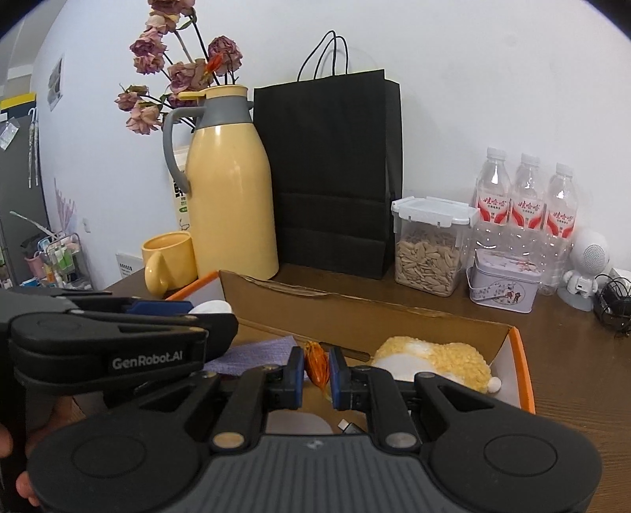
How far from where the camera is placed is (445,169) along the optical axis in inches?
17.58

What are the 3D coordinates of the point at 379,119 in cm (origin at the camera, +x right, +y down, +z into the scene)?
(8.8, -23.2, 35.8)

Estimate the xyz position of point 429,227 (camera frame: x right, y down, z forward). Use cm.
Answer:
(15.4, -7.8, 37.3)

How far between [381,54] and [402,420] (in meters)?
0.56

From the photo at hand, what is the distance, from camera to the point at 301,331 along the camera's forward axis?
0.32 m

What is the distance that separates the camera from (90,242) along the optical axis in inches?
49.31

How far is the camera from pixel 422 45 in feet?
1.17

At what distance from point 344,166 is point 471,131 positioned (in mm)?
232

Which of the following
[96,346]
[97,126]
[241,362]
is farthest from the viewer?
[97,126]

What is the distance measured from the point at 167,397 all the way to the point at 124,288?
49.8 cm

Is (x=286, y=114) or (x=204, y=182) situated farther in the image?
(x=286, y=114)

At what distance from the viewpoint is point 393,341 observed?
0.23m

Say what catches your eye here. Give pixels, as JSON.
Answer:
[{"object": "fluffy yellow toy", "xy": [434, 359]}]

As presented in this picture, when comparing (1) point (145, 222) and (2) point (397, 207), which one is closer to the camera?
(2) point (397, 207)

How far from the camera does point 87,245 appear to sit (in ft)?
4.25

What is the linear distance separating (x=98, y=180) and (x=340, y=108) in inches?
47.35

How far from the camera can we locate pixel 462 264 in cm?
39.5

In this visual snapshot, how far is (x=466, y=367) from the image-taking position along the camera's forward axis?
0.660ft
